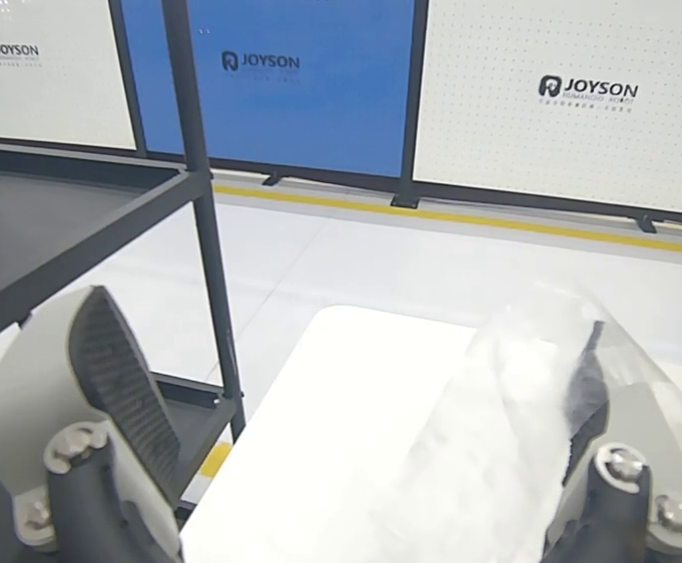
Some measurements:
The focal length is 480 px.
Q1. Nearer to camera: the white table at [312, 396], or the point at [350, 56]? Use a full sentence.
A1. Depth-wise, of the white table at [312, 396] and the point at [350, 56], the nearer is the white table at [312, 396].

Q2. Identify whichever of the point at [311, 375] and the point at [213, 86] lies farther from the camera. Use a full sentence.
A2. When the point at [311, 375] and the point at [213, 86] are compared by camera distance, the farther is the point at [213, 86].

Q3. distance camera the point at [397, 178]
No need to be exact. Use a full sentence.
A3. Looking through the camera, the point at [397, 178] is about 2.4 metres away.

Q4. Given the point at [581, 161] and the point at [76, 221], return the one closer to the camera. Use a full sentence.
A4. Of the point at [76, 221] and the point at [581, 161], the one nearer the lens is the point at [76, 221].

